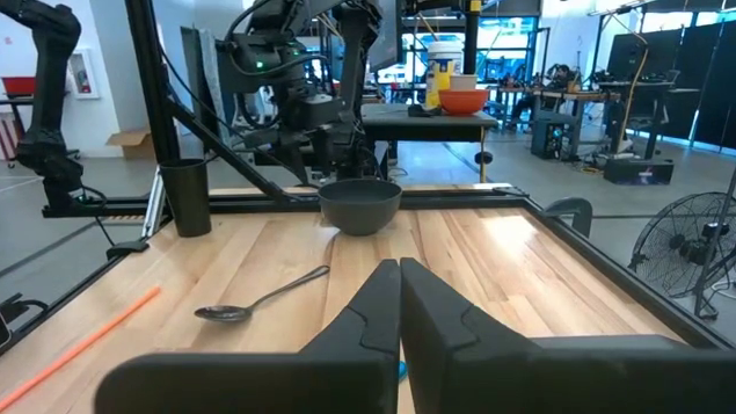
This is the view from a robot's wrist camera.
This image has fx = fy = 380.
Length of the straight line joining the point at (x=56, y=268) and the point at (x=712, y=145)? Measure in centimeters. ~639.9 centimeters
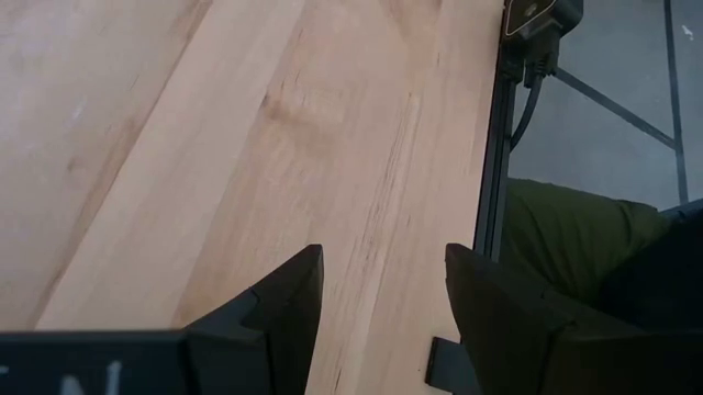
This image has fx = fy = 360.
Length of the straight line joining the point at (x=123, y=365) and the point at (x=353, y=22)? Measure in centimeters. ~24.5 centimeters
